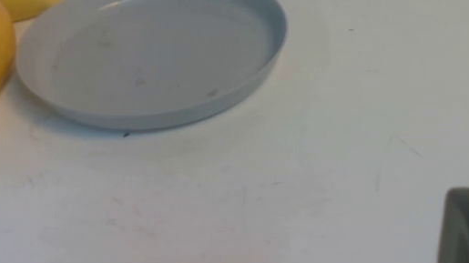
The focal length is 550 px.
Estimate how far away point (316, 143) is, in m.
0.343
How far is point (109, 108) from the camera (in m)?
0.366
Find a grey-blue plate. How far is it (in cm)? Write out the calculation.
Pixel: (151, 48)
Opposite edges: (18, 75), (287, 27)
Apparent size = sqrt((287 - 18)^2 + (75 - 27)^2) = 273 px
Real size: about 19.2 cm
Depth = focal length * real size / apparent size = 550 * 19.2 / 273 = 38.7 cm
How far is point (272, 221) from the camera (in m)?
0.297
